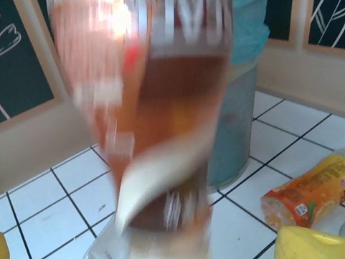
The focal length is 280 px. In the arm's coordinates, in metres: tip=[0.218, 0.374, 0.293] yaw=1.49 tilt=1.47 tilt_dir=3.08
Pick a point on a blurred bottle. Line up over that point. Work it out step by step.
Blurred bottle: pixel (155, 145)
Spot straight below the gripper: (140, 249)
Gap right in the picture ≈ 0.011 m
Gap up in the picture ≈ 0.008 m
Picture right, in the arm's axes = (cos(yaw), sin(yaw)) = (cos(1.49), sin(1.49)) = (0.081, 0.997)
Picture up, in the arm's axes = (-sin(yaw), cos(yaw)) = (-0.997, 0.081)
Move = gap right × picture right + gap up × picture up = 0.011 × (0.081, 0.997) + 0.008 × (-0.997, 0.081) = (-0.007, 0.012) m
New position = tip + move = (0.218, 0.374) + (-0.007, 0.012) = (0.211, 0.386) m
Distance to move = √((-0.007)² + 0.012²) = 0.014 m
Lined up before moving (within 0.02 m)? 0.014 < 0.02, so yes
